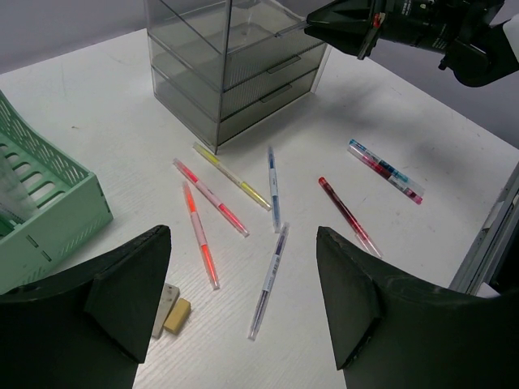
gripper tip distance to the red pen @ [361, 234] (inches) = 13
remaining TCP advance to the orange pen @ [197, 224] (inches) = 6
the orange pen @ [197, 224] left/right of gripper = left
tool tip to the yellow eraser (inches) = 9
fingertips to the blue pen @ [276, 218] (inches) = 11
